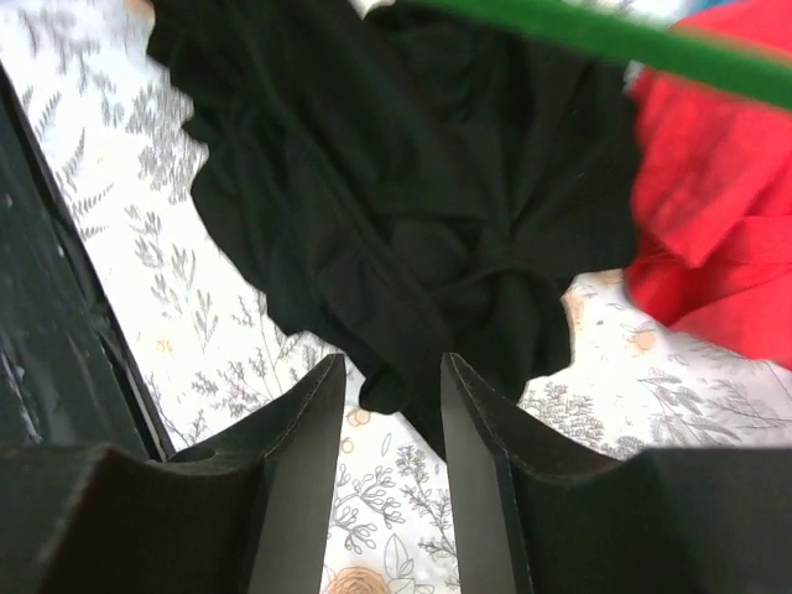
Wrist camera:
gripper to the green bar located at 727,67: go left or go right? The green bar located at 727,67 is positioned to the gripper's right.
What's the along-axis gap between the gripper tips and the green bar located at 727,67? The forward offset of the green bar located at 727,67 from the gripper's fingertips along the tool axis is 3.8 centimeters.
